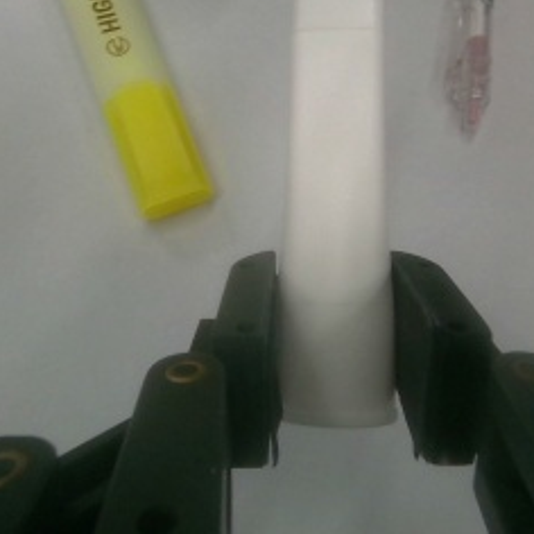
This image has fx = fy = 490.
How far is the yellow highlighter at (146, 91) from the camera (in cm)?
16.1
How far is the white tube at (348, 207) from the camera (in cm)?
8.6
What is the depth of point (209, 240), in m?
0.161
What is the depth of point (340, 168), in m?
0.086
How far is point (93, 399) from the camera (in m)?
0.144
